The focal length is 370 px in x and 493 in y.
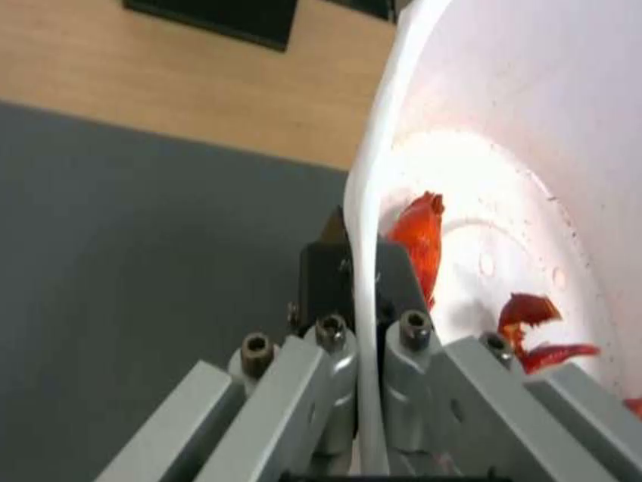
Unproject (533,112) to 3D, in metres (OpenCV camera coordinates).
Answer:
(0.125, -0.056, 0.214)

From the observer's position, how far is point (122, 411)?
0.276 metres

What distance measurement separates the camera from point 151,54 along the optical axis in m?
0.420

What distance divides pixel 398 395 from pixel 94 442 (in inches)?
10.27

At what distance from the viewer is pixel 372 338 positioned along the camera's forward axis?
106 mm

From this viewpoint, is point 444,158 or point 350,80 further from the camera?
point 350,80

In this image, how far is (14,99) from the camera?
343mm

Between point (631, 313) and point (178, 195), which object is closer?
point (631, 313)

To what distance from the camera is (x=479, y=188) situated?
0.222 meters

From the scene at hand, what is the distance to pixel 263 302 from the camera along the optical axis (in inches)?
13.60

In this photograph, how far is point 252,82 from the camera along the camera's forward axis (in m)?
0.452

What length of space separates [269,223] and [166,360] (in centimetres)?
14.1

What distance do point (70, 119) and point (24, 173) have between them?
59 millimetres

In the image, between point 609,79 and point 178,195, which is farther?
point 178,195

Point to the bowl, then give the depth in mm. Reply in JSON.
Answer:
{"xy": [528, 151], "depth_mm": 226}

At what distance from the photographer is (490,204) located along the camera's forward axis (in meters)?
0.222

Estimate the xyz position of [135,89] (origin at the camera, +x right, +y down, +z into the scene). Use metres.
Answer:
(-0.203, -0.124, 0.394)

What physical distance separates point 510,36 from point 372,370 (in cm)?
15.7
